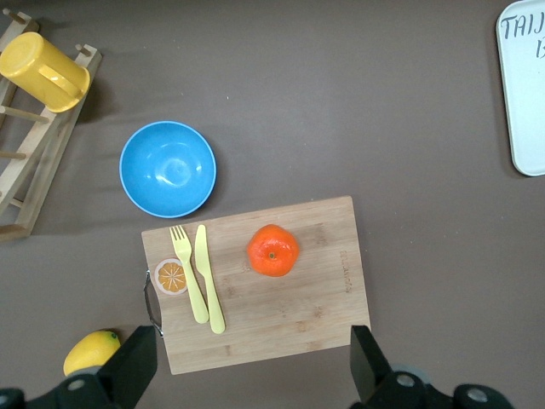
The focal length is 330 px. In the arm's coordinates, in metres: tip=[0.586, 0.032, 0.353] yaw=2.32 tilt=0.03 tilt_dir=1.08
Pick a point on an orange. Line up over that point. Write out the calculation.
Orange: at (273, 247)
Where the gripper would land: (266, 226)
Offset right in the picture ≈ 0.010 m
Offset up in the picture ≈ -0.024 m
Picture right, in the arm's axes = (cos(yaw), sin(yaw)) = (cos(2.32), sin(2.32)) = (-0.681, 0.732)
Picture up, in the arm's axes = (-sin(yaw), cos(yaw)) = (-0.732, -0.681)
Move = offset right × picture right + offset up × picture up = 0.010 × (-0.681, 0.732) + (-0.024) × (-0.732, -0.681) = (0.011, 0.024) m
New position = tip + move = (0.586, 0.032) + (0.011, 0.024) = (0.597, 0.056) m
Length of the move = √(0.011² + 0.024²) = 0.026 m
Lined up before the move (within 0.02 m)? 0.026 ≥ 0.02, so no
